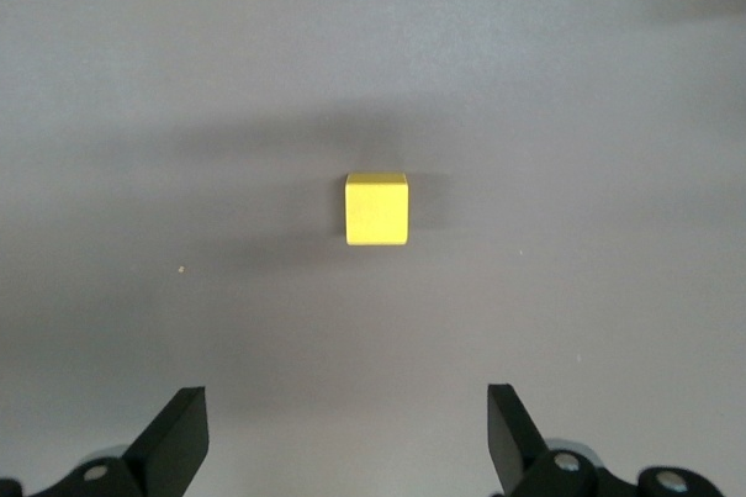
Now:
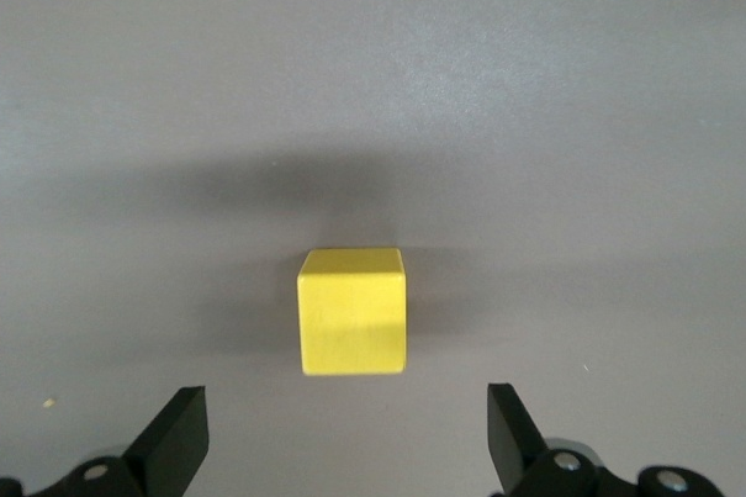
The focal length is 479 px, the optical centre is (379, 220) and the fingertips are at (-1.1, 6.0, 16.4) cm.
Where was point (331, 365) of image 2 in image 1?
[363, 238]
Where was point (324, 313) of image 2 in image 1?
[360, 208]
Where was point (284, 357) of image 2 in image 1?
[332, 238]
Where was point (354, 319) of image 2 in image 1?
[377, 212]
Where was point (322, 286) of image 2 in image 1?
[359, 191]
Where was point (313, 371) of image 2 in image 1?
[353, 242]
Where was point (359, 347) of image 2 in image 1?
[380, 228]
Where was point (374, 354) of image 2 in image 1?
[388, 232]
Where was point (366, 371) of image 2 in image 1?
[384, 242]
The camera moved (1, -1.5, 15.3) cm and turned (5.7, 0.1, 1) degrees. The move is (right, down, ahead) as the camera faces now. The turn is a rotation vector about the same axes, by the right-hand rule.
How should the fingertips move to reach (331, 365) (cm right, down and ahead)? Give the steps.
Same point in image 1: (363, 238)
Lens distortion: small
With the camera's turn undone = (363, 238) rotated by (-5.7, -0.1, -1) degrees = (363, 286)
Parallax in y = 286 - 365 = -79 px
Pixels from centre = 286 - 220 = 66 px
Depth = (focal length * move down - pixels from centre * move ahead) / parallax = (479 * (-1.5) - 66 * 15.3) / (-79) = (-718.5 - 1009.8) / (-79) = -1728.3 / (-79) = 21.9 cm
Right of the camera = (x - centre x) * depth / focal length = (331 - 379) * 21.9 / 479 = -2.2 cm
Down from the camera = (y - centre y) * depth / focal length = (365 - 220) * 21.9 / 479 = 6.6 cm
From the fingertips = (right, down, depth) - fingertips = (-2.2, 6.6, 21.9) - (-1.1, 6.0, 16.4) = (-1.1, 0.6, 5.5) cm
Between the fingers? no
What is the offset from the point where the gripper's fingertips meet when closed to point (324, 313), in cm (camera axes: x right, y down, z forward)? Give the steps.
Same point in image 1: (360, 208)
Lens distortion: small
With the camera's turn undone = (360, 208) rotated by (-5.7, -0.1, -1) degrees = (359, 256)
Parallax in y = 256 - 313 = -57 px
Pixels from centre = 256 - 220 = 36 px
Depth = (focal length * move down - pixels from centre * move ahead) / parallax = (479 * (-1.5) - 36 * 15.3) / (-57) = (-718.5 - 550.8) / (-57) = -1269.3 / (-57) = 22.3 cm
Right of the camera = (x - centre x) * depth / focal length = (324 - 379) * 22.3 / 479 = -2.6 cm
Down from the camera = (y - centre y) * depth / focal length = (313 - 220) * 22.3 / 479 = 4.3 cm
From the fingertips = (right, down, depth) - fingertips = (-2.6, 4.3, 22.3) - (-1.1, 6.0, 16.4) = (-1.5, -1.7, 5.9) cm
Between the fingers? no
